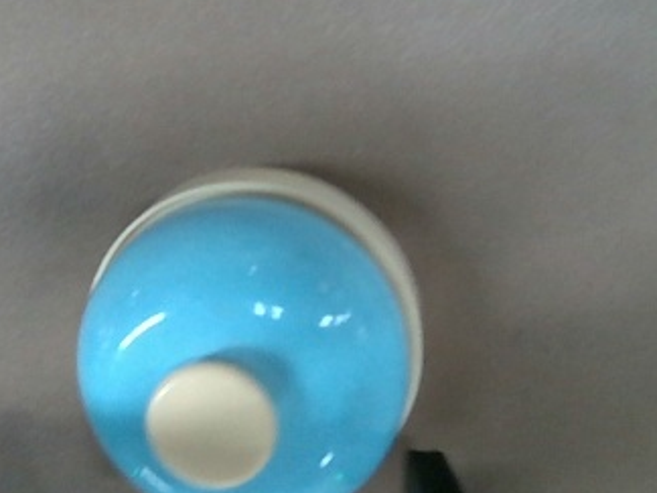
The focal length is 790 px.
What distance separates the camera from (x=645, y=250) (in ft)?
0.486

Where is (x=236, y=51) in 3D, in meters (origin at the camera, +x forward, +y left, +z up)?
(0.144, 0.017, 0.036)

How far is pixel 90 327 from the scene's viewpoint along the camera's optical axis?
126 millimetres

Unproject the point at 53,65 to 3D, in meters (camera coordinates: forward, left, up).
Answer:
(0.147, 0.054, 0.035)

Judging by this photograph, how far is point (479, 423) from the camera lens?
0.525 feet

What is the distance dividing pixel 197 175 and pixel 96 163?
21 millimetres

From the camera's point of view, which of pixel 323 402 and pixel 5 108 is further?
pixel 5 108

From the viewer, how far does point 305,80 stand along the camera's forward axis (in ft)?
0.474

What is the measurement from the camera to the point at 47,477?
172 mm

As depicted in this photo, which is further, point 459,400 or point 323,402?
point 459,400

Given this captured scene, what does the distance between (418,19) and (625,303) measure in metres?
0.064

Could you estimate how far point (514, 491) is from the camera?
163 mm

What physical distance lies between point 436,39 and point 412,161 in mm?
22

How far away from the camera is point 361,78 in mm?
144

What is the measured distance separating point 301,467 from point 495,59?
0.253 feet

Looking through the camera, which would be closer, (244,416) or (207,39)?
(244,416)

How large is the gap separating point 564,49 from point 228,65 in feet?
0.197

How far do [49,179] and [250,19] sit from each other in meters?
0.052

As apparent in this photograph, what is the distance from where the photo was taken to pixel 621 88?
14.1 centimetres

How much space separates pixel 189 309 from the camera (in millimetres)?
118

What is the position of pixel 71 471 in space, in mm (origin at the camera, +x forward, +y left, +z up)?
(171, 56, -49)
